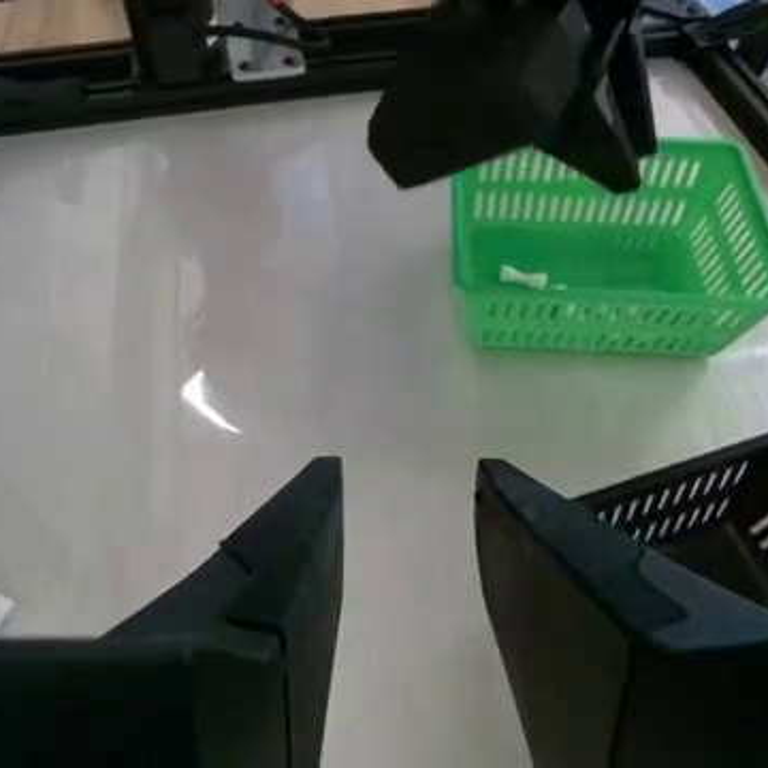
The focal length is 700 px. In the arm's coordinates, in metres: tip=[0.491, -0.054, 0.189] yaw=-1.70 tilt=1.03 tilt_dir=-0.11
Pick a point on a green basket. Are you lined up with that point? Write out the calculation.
Green basket: at (664, 263)
Spot straight below the gripper: (406, 740)
Offset right in the picture ≈ 0.153 m
Offset up in the picture ≈ 0.238 m
Picture right, in the arm's axes = (cos(yaw), sin(yaw)) = (cos(-1.70), sin(-1.70)) = (-0.129, -0.992)
Picture up, in the arm's axes = (-sin(yaw), cos(yaw)) = (0.992, -0.129)
Move = offset right × picture right + offset up × picture up = 0.153 × (-0.129, -0.992) + 0.238 × (0.992, -0.129) = (0.216, -0.182) m
Target = tip + move = (0.491, -0.054) + (0.216, -0.182) = (0.707, -0.236) m
Length of the move = √(0.216² + (-0.182)²) = 0.282 m
Lined up (within 0.02 m)? 0.282 ≥ 0.02, so no
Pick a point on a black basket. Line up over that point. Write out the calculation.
Black basket: at (749, 513)
Spot straight below the gripper: (406, 740)
Offset right in the picture ≈ 0.142 m
Offset up in the picture ≈ 0.079 m
Picture right, in the arm's axes = (cos(yaw), sin(yaw)) = (cos(-1.70), sin(-1.70)) = (-0.129, -0.992)
Picture up, in the arm's axes = (-sin(yaw), cos(yaw)) = (0.992, -0.129)
Move = offset right × picture right + offset up × picture up = 0.142 × (-0.129, -0.992) + 0.079 × (0.992, -0.129) = (0.060, -0.151) m
Target = tip + move = (0.491, -0.054) + (0.060, -0.151) = (0.551, -0.205) m
Length of the move = √(0.060² + (-0.151)²) = 0.162 m
Lined up to begin with (within 0.02 m)? 0.162 ≥ 0.02, so no
